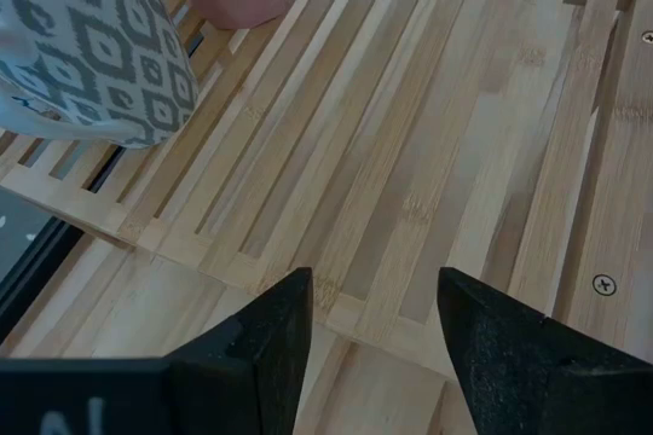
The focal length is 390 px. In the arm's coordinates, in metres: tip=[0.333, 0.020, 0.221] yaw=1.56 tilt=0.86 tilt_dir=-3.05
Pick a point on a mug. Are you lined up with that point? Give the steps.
Mug: pixel (79, 59)
Where the gripper would land if it went straight down: (388, 333)
Gap right in the image ≈ -0.121 m
Gap up in the image ≈ 0.100 m
Image right, in the arm's axes = (cos(yaw), sin(yaw)) = (cos(1.56), sin(1.56)) = (0.011, 1.000)
Image up, in the arm's axes = (-sin(yaw), cos(yaw)) = (-1.000, 0.011)
Move = gap right * image right + gap up * image up = -0.121 * (0.011, 1.000) + 0.100 * (-1.000, 0.011) = (-0.101, -0.120) m
Goal = tip + move = (0.333, 0.020) + (-0.101, -0.120) = (0.232, -0.100) m
Distance to move = sqrt((-0.101)^2 + (-0.120)^2) = 0.157 m
Lined up (within 0.02 m)? 0.157 >= 0.02, so no
